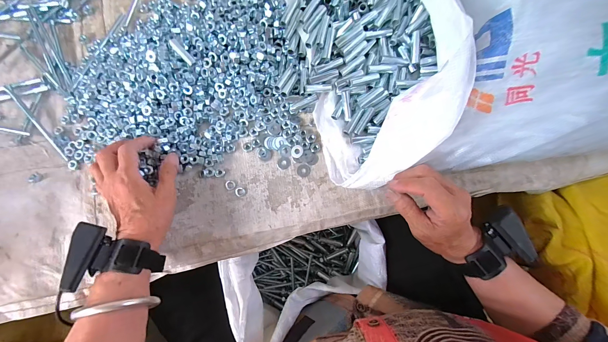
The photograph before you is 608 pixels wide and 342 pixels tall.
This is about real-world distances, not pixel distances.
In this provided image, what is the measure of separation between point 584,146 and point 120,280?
53.9 cm

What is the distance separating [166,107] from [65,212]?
7.85 inches

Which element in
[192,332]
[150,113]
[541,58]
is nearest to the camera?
[541,58]

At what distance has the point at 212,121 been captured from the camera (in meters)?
0.381

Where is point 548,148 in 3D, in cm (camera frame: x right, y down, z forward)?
(28.5, -2.6, 30.1)

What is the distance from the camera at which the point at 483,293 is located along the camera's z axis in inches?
12.49

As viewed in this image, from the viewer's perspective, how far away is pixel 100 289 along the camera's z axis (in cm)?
27.3

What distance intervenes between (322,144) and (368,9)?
8.03 inches

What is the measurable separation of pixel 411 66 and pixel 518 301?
32.4 centimetres

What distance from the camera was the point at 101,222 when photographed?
1.174 feet

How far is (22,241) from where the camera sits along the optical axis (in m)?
0.341

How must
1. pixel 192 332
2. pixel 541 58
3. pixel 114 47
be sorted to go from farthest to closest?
pixel 192 332, pixel 114 47, pixel 541 58

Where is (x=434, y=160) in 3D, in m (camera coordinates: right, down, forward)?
(0.162, -0.013, 0.320)

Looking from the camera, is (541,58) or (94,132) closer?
(541,58)

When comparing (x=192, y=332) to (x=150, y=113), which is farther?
(x=192, y=332)

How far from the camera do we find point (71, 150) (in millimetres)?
378

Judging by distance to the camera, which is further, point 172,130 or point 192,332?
point 192,332

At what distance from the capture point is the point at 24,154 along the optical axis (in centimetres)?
38.5

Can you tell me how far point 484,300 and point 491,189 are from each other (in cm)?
14.7

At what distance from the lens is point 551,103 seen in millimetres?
276

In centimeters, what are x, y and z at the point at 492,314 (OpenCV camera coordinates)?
(23.5, 17.8, 32.2)

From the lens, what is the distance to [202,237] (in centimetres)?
36.4

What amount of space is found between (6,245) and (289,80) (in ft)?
1.443
